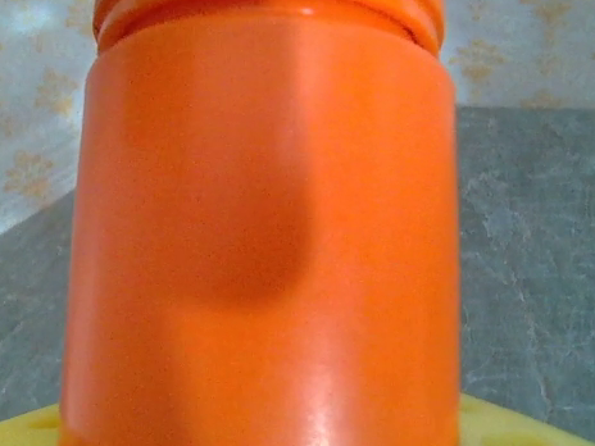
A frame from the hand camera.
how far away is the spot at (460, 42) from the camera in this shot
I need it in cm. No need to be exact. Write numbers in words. Fifty-nine centimetres.
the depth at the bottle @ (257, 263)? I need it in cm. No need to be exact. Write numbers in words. Five centimetres.
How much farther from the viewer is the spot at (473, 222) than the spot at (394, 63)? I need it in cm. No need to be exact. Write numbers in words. Thirty-two centimetres.
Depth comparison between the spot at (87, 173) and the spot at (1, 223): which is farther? The spot at (1, 223).
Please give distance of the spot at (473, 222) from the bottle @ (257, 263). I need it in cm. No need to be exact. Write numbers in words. Thirty-five centimetres.
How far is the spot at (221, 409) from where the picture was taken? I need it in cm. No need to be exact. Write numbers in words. Five centimetres.
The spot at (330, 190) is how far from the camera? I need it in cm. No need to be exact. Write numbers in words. Five centimetres.
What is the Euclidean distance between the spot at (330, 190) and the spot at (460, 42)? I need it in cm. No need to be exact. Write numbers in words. Sixty centimetres.
